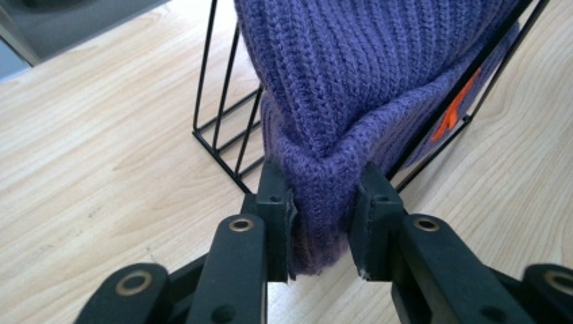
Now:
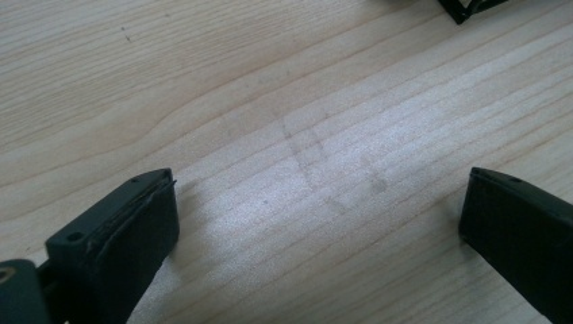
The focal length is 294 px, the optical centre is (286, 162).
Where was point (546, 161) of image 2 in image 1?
out of view
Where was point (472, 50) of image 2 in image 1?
[329, 290]
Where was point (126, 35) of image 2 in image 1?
out of view
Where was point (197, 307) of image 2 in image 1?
out of view
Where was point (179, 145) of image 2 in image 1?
out of view
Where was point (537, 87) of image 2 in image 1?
[369, 307]
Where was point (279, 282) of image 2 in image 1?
out of view
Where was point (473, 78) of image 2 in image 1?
[333, 312]
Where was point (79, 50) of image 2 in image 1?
out of view
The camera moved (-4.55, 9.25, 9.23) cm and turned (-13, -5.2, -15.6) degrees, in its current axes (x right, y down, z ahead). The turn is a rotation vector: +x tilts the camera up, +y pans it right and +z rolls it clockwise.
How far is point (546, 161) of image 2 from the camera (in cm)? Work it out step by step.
In image 1: out of view, so can't triangulate
Estimated depth ≈ 10.2 cm
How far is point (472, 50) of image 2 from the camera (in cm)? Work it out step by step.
In image 1: (329, 290)
Lens distortion: small
With the camera's turn undone = (329, 290) rotated by (13, 5.2, 15.6) degrees = (327, 228)
Disparity in y = 228 - 50 = 178 px
Pixels from centre = 228 - 162 = 66 px
Depth = (focal length * move down - pixels from centre * move ahead) / disparity = (294 * 9.25 - 66 * 9.23) / 178 = (2719.5 - 609.18) / 178 = 2110.32 / 178 = 11.9 cm
